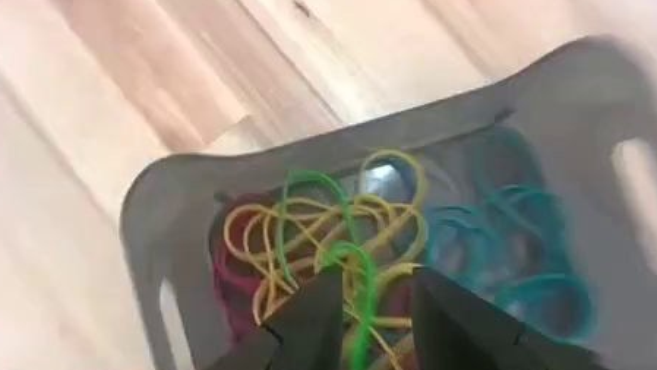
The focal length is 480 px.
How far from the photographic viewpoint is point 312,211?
242 millimetres

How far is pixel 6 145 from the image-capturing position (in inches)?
9.61

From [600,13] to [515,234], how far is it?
13.7cm

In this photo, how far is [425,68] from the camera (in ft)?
0.853

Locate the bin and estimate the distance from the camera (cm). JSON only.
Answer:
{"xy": [196, 187], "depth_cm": 24.6}

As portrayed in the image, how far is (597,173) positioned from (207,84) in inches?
8.43

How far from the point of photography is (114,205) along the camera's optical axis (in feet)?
0.798

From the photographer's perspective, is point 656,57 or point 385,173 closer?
point 385,173

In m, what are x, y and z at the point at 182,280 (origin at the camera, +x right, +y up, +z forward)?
(-0.074, -0.048, 0.240)

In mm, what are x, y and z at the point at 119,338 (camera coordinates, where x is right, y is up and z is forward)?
(-104, -77, 235)

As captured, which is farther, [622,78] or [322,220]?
[622,78]

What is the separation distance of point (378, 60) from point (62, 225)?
185 mm

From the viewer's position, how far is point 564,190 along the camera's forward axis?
9.84 inches

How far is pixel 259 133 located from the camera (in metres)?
0.251

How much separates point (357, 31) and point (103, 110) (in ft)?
0.462

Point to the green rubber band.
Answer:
[368, 294]

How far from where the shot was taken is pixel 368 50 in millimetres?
260

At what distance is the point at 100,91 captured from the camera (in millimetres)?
250
